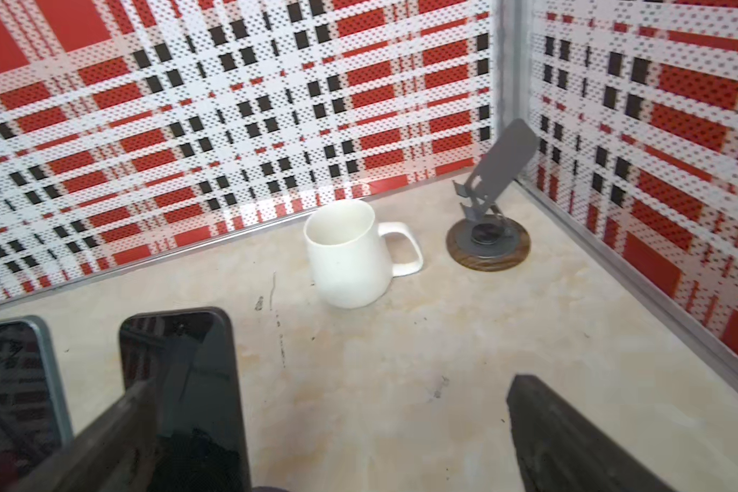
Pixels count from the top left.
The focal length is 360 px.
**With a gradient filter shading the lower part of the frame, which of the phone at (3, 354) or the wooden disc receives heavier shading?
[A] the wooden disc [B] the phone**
[B] the phone

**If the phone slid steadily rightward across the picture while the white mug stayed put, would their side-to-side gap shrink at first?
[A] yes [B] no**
[A] yes

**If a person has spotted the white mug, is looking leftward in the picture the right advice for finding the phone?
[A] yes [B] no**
[A] yes

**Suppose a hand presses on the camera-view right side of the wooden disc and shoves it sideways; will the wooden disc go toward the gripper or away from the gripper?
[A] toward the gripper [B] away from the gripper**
[A] toward the gripper

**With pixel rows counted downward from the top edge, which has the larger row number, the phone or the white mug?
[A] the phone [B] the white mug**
[A] the phone

